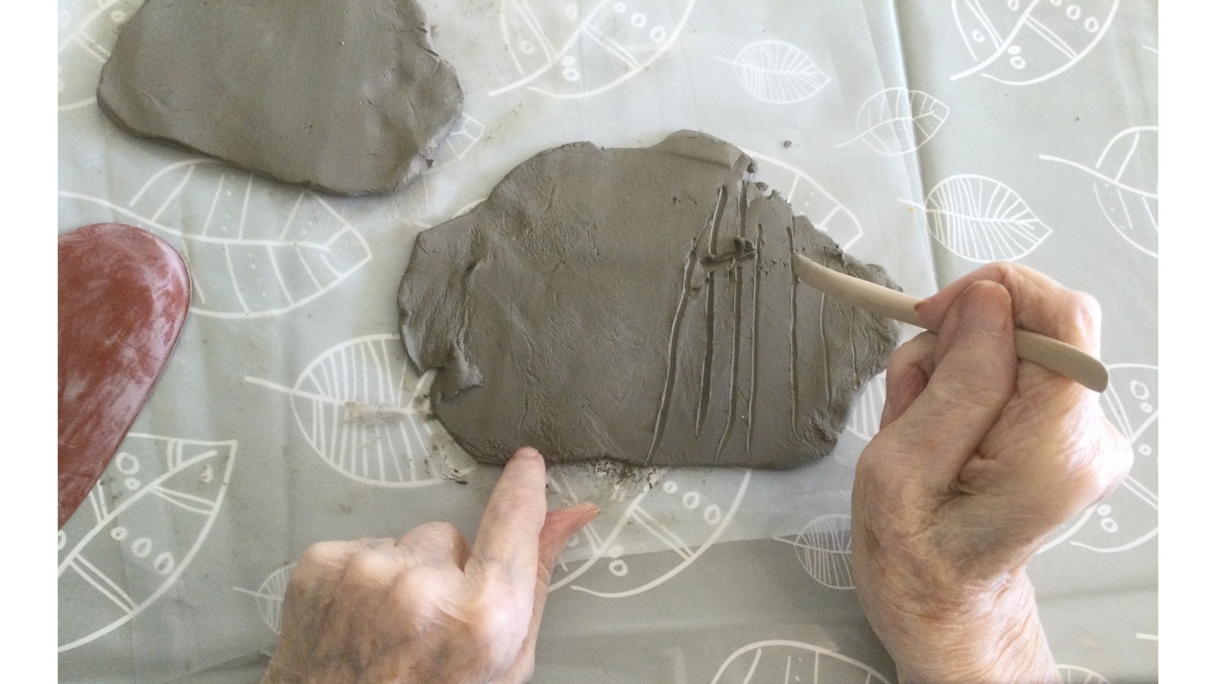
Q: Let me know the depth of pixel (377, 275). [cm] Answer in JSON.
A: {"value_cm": 42.8}
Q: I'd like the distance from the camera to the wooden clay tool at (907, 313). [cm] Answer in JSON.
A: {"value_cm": 33.2}
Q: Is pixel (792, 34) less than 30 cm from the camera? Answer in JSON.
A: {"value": false}
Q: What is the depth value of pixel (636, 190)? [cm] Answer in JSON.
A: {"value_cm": 42.5}
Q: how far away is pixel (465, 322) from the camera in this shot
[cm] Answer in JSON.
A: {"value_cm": 41.0}
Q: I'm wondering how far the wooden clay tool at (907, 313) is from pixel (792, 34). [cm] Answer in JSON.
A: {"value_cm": 21.1}
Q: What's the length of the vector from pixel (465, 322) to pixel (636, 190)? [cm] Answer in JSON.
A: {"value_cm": 11.1}
